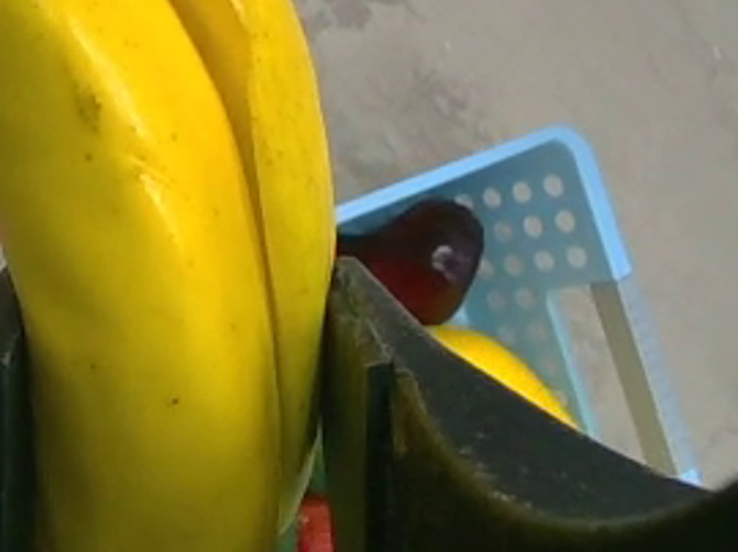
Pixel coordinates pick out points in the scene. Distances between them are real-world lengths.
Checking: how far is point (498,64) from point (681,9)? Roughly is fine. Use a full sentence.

The distance from point (498,64) to point (681,9) is 15 centimetres.

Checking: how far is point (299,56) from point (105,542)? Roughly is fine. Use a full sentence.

The distance from point (299,56) to point (105,542) is 6 centimetres.

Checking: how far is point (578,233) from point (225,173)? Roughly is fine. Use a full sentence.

The distance from point (578,233) to point (225,173) is 34 centimetres.

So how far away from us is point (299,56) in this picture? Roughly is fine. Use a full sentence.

Point (299,56) has a depth from the camera of 12 centimetres.

